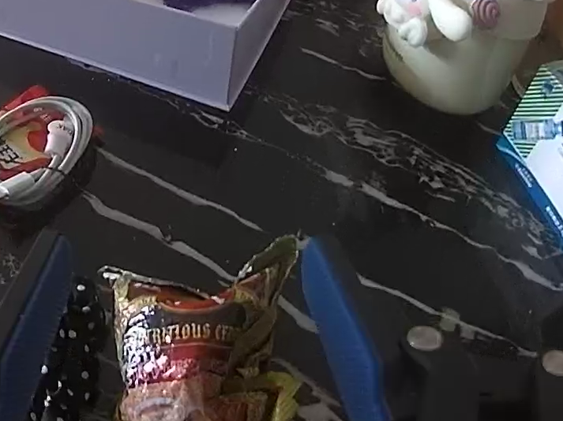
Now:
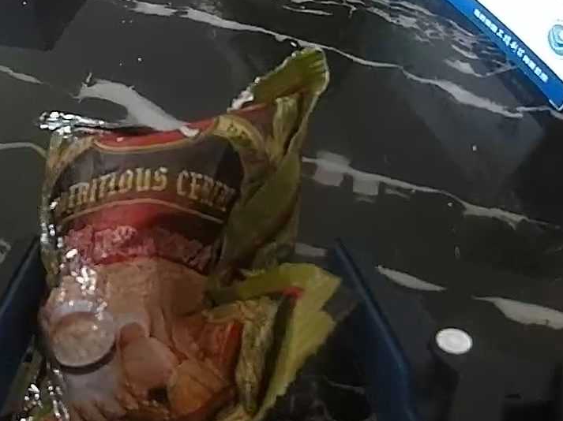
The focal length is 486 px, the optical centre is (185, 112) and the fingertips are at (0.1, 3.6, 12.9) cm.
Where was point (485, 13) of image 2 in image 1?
[553, 210]
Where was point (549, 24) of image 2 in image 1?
out of view
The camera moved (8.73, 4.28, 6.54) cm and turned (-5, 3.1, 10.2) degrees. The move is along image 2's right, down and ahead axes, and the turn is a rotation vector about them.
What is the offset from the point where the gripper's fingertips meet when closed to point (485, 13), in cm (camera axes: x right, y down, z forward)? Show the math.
In image 1: (553, 210)
Lens distortion: too large to triangulate
Estimated depth ≈ 17.8 cm
Right of the camera ≈ 13.0 cm
Down from the camera ≈ -4.3 cm
Offset = (right, down, depth) − fingertips = (13.0, -4.3, 17.8) − (0.1, 3.6, 12.9) = (12.9, -7.9, 4.9) cm
Would closing now pinch that exact spot? no
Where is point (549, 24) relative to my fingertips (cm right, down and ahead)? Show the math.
In image 1: out of view, so can't triangulate
Estimated depth ≈ 14.6 cm
Right of the camera ≈ 14.0 cm
Down from the camera ≈ -3.4 cm
Offset = (right, down, depth) − fingertips = (14.0, -3.4, 14.6) − (0.1, 3.6, 12.9) = (13.9, -7.0, 1.7) cm
Would closing now pinch that exact spot? no
